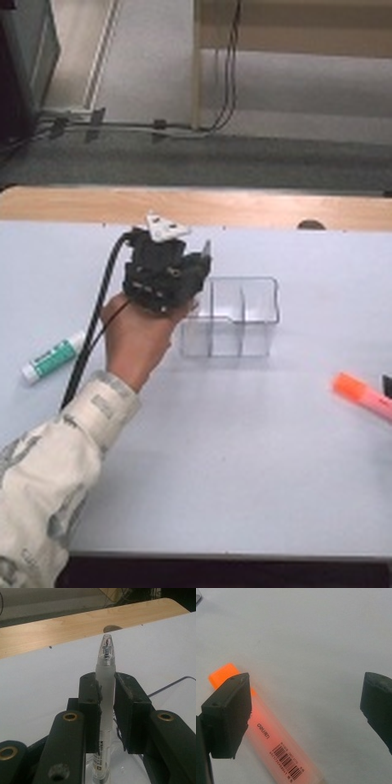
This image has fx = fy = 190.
Query: I'd like the distance from the camera to the spot at (143,631). Answer in m. A rough figure will do. Use a full sentence.
Result: Looking through the camera, the spot at (143,631) is about 0.38 m away.
Query: depth from camera for the spot at (166,632)
Answer in m. A rough figure will do. Answer in a sentence.
Result: The distance from the camera to the spot at (166,632) comes out to 0.39 m.
Query: Of the spot at (153,665) and the spot at (73,594), which lies nearer to the camera? Use a full sentence.
Result: In the depth comparison of the spot at (153,665) and the spot at (73,594), the closer one is the spot at (153,665).
Query: Quick check: how far is the spot at (174,638) from the spot at (140,656)? Answer in m. A rough figure will do. Use a full sentence.
Result: Going straight from the spot at (174,638) to the spot at (140,656) covers 0.10 m.
Query: Tell me the distance from the camera to the spot at (56,623). Answer in m. A rough figure will do. Use a full sentence.
Result: The estimated depth of the spot at (56,623) from the camera is 0.38 m.
Query: For this image, determine the depth of the spot at (140,656). Answer in m. A rough figure will do. Use a full sentence.
Result: The estimated depth of the spot at (140,656) from the camera is 0.33 m.
